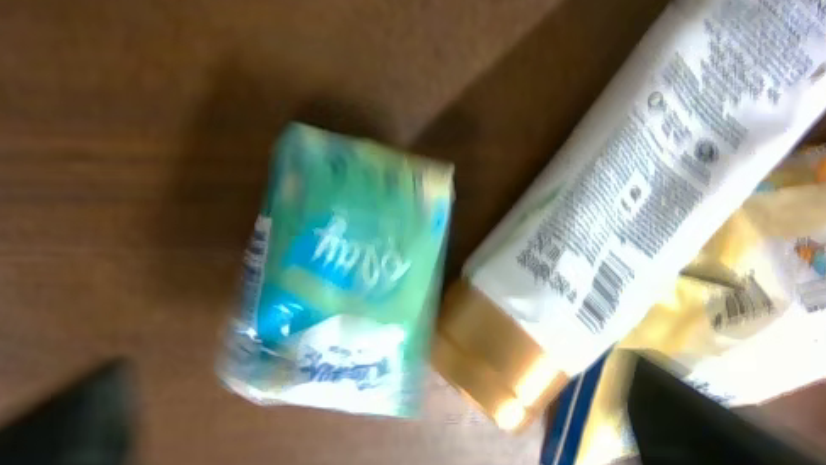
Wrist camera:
The tube at pixel x=796, y=2 lies at roughly 18.8cm from the camera.
The small barcode at pixel x=597, y=309 is positioned to the gripper's right.
The lateral correction needed for the tube at pixel x=796, y=2 is to the right.
Looking down the gripper's axis, the fingertips are behind the small barcode at pixel x=597, y=309 by 6.2cm.
